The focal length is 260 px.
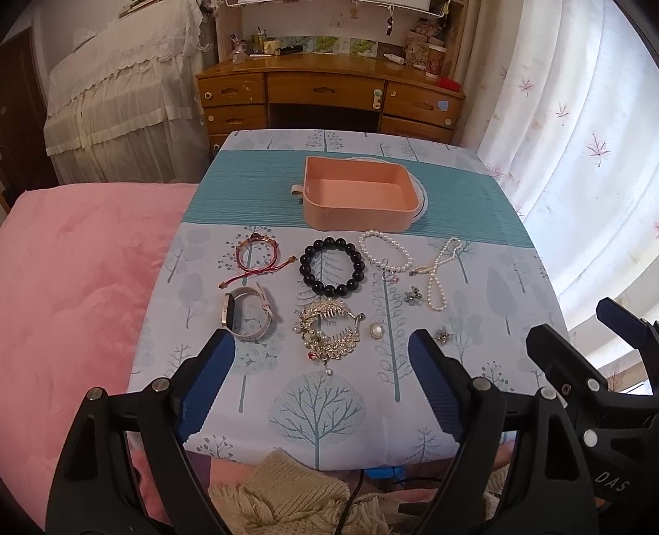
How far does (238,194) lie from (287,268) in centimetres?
18.6

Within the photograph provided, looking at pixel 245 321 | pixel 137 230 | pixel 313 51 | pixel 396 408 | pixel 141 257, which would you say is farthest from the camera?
pixel 313 51

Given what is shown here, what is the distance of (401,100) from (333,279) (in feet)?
3.054

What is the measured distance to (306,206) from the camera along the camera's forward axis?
363mm

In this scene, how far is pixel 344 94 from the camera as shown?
890mm

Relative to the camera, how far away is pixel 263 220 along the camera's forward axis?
393 mm

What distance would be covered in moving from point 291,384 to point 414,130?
110.9cm

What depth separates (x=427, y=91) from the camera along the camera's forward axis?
2.678 ft

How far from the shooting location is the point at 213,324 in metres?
0.290

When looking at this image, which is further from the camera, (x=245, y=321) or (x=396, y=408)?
(x=245, y=321)

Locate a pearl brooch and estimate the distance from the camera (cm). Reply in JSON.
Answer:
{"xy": [376, 330], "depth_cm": 29.7}

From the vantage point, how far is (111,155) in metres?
1.000

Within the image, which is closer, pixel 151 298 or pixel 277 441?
pixel 277 441

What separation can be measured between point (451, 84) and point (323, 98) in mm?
558

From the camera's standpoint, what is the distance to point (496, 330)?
0.302 m

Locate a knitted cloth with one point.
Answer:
(287, 493)

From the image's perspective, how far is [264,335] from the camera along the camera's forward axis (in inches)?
11.40

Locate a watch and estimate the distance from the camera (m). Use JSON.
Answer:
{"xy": [248, 315], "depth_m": 0.302}

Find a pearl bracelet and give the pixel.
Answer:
[385, 250]

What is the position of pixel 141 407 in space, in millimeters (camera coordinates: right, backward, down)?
(-59, -56, 45)

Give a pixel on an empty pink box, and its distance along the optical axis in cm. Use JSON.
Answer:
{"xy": [358, 191], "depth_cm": 44.3}

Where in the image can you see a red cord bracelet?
[255, 257]

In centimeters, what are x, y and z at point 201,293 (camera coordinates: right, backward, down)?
(-17.0, -31.3, 3.5)
